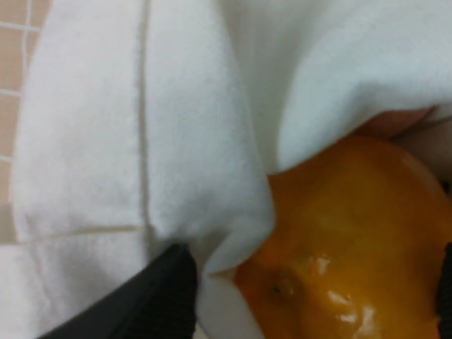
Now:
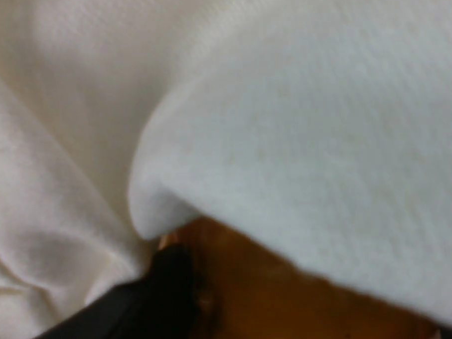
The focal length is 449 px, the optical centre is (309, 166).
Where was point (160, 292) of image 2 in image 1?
on the gripper
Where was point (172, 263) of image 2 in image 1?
on the gripper
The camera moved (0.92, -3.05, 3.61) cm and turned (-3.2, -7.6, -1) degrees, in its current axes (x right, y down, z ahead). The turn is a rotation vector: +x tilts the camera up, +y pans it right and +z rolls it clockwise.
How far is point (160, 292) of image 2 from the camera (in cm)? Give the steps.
Match in image 1: it moves with the camera, so can't triangulate
Estimated depth ~ 9.5 cm
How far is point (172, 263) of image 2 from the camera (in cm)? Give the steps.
Match in image 1: it moves with the camera, so can't triangulate
Estimated depth ~ 10.3 cm
